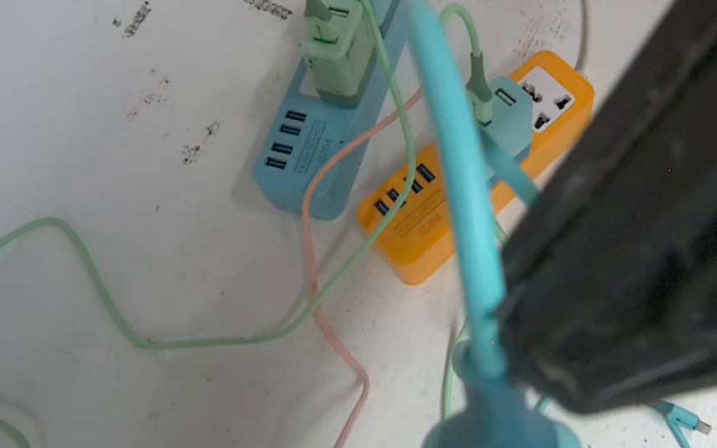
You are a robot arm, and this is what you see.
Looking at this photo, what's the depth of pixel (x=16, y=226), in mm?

414 mm

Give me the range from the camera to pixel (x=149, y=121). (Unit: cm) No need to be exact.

42 cm

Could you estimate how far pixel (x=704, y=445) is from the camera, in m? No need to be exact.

0.27 m

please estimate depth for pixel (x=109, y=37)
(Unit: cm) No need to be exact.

46 cm

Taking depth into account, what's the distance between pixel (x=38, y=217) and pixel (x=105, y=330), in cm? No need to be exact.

9 cm

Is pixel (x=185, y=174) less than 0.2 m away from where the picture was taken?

no

